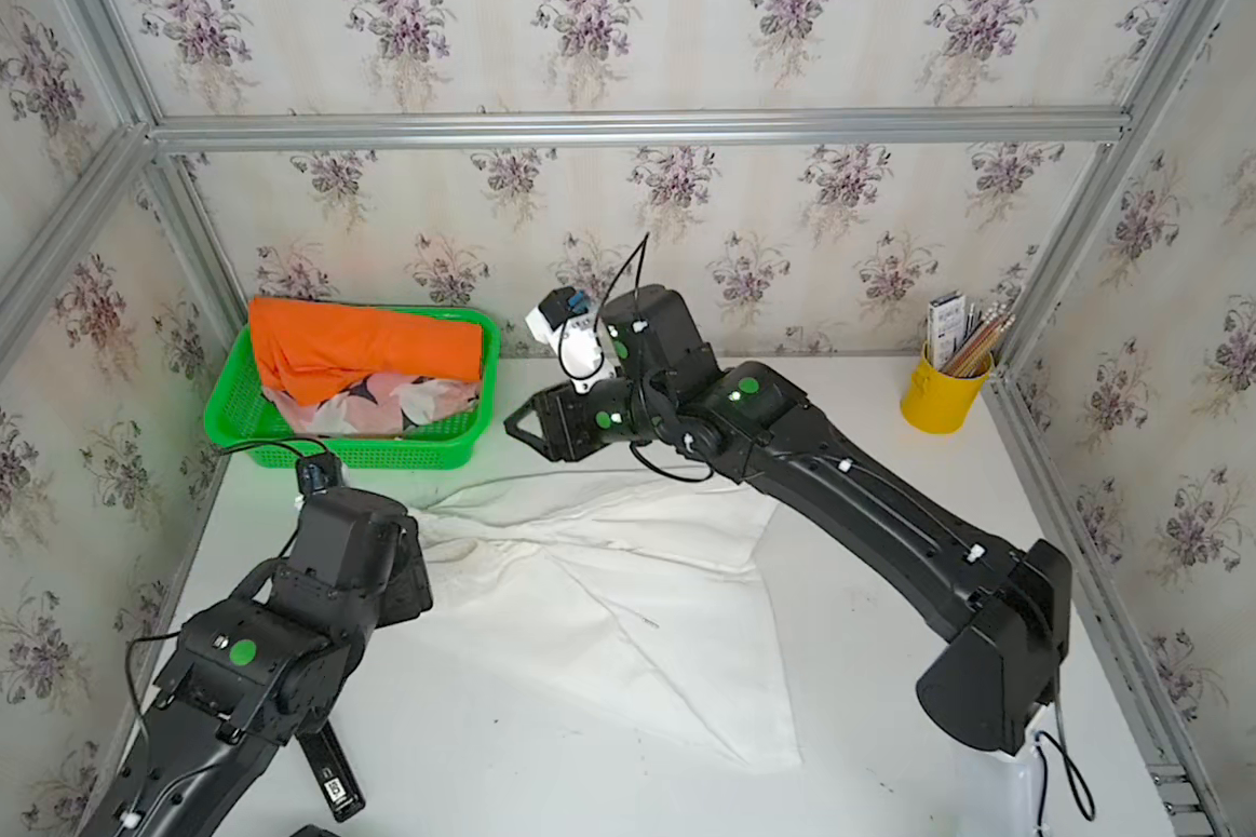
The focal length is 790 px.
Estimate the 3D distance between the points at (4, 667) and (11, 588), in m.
0.076
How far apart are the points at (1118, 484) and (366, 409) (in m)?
1.023
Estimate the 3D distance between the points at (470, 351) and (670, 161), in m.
0.372
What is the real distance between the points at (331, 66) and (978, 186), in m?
0.848
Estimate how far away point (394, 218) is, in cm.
109.5
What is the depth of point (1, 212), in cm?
75.3
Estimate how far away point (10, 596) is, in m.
0.775
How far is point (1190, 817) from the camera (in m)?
0.839
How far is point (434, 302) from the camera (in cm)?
119.6
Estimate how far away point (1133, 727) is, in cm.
88.0
